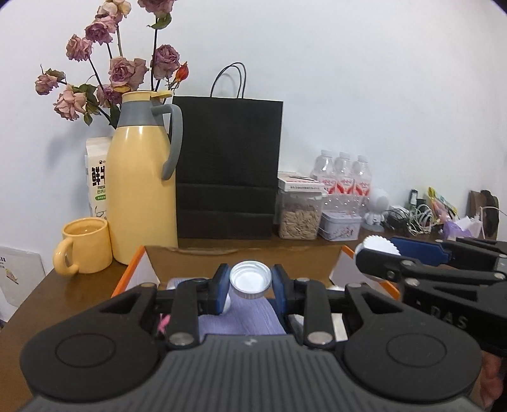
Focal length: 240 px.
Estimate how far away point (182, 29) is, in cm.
49.2
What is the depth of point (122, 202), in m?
0.364
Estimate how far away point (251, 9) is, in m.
0.497
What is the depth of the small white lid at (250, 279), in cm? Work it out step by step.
Real size ≈ 2.5 cm
Edges: (250, 260), (250, 299)
Size in pixels = 299 - 260 = 39 px
Depth = focal length · real size / size in pixels = 240 · 2.5 / 39 = 15.4 cm
